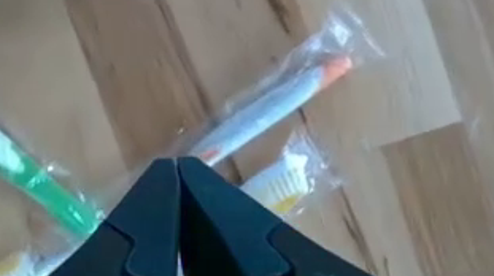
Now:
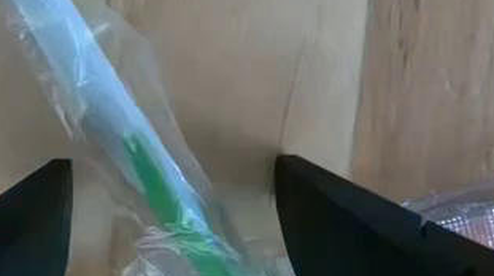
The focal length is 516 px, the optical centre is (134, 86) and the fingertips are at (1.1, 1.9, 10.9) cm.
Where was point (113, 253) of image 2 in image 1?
[29, 224]
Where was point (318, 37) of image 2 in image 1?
[78, 102]
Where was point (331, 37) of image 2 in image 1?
[83, 99]
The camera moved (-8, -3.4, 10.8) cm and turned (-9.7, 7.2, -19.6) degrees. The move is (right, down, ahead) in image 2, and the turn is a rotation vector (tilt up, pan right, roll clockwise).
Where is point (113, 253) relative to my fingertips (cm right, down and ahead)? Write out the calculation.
In image 1: (29, 224)
Lens distortion: small
With the camera's turn undone = (29, 224) rotated by (9.7, -7.2, 19.6) degrees = (-63, 84)
Parallax in x = -63 - 113 = -176 px
Pixels from centre = -63 - 134 = -197 px
Depth = (focal length * move right - pixels from centre * move ahead) / parallax = (516 * (-8) - (-197) * 10.8) / (-176) = (-4128 - (-2127.6)) / (-176) = -2000.4 / (-176) = 11.4 cm
Right of the camera = (x - centre x) * depth / focal length = (113 - 134) * 11.4 / 516 = -0.5 cm
Down from the camera = (y - centre y) * depth / focal length = (253 - 86) * 11.4 / 516 = 3.7 cm
From the fingertips = (right, down, depth) - fingertips = (-0.5, 3.7, 11.4) - (1.1, 1.9, 10.9) = (-1.6, 1.8, 0.5) cm
Would closing now pinch that exact spot? no
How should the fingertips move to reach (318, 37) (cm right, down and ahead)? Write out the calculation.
In image 1: (78, 102)
Lens distortion: small
With the camera's turn undone = (78, 102) rotated by (9.7, -7.2, 19.6) degrees = (24, -17)
Parallax in x = 24 - 318 = -294 px
Pixels from centre = 24 - 134 = -110 px
Depth = (focal length * move right - pixels from centre * move ahead) / parallax = (516 * (-8) - (-110) * 10.8) / (-294) = (-4128 - (-1188)) / (-294) = -2940 / (-294) = 10.0 cm
Right of the camera = (x - centre x) * depth / focal length = (318 - 134) * 10.0 / 516 = 3.6 cm
Down from the camera = (y - centre y) * depth / focal length = (37 - 86) * 10.0 / 516 = -0.9 cm
From the fingertips = (right, down, depth) - fingertips = (3.6, -0.9, 10.0) - (1.1, 1.9, 10.9) = (2.5, -2.8, -0.9) cm
Would closing now pinch that exact spot? no
